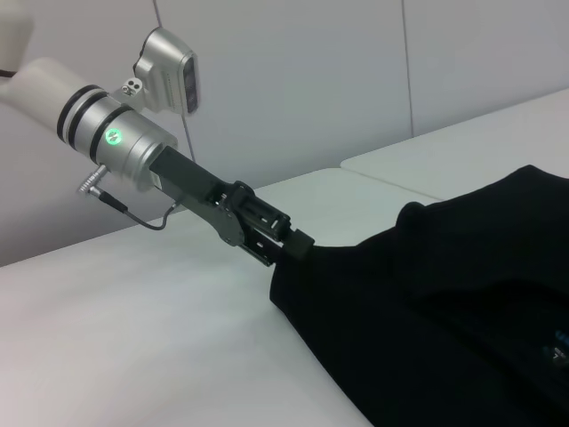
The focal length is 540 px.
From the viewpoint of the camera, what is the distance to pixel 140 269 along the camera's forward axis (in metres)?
0.617

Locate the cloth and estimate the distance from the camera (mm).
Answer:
[462,294], 438 mm

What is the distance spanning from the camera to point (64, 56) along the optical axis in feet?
2.403

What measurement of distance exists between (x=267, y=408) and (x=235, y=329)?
0.108 meters

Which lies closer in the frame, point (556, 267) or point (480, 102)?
point (556, 267)

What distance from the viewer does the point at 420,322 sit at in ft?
1.359

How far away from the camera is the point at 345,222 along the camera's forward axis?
638 millimetres

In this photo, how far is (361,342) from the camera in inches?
15.97

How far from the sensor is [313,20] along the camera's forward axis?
33.45 inches

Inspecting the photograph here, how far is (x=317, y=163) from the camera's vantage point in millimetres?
919

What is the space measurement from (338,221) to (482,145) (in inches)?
12.41

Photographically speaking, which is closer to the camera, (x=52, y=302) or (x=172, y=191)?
(x=172, y=191)

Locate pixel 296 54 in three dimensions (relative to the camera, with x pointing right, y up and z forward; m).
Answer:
(0.010, 0.253, 0.854)

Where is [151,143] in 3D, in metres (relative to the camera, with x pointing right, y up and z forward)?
(-0.113, 0.058, 0.442)

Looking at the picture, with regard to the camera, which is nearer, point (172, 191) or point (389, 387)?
point (389, 387)

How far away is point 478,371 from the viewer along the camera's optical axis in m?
0.354

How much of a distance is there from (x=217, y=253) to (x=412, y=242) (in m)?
0.228

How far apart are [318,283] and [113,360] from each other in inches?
7.27
